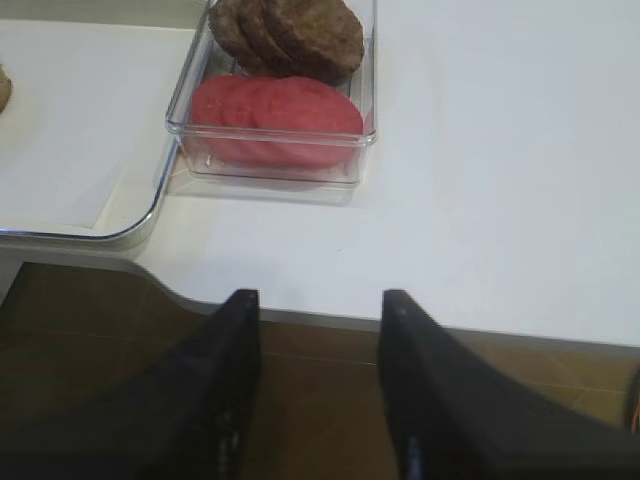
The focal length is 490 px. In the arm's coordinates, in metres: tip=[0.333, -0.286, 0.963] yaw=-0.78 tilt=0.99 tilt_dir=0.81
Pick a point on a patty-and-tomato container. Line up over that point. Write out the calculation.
Patty-and-tomato container: pixel (207, 60)
Where the gripper would land: (328, 461)
Offset right in the image ≈ -0.088 m
Offset up in the image ≈ 0.266 m
Image right, in the arm's axes = (cos(yaw), sin(yaw)) = (cos(-0.78), sin(-0.78)) = (0.711, -0.703)
Image up, in the arm's axes = (-sin(yaw), cos(yaw)) = (0.703, 0.711)
Move = offset right * image right + offset up * image up = -0.088 * (0.711, -0.703) + 0.266 * (0.703, 0.711) = (0.124, 0.251) m
New position = tip + move = (0.333, -0.286) + (0.124, 0.251) = (0.457, -0.035) m
Distance to move = sqrt(0.124^2 + 0.251^2) = 0.280 m
Lined up already (within 0.02 m)? 0.280 >= 0.02, so no
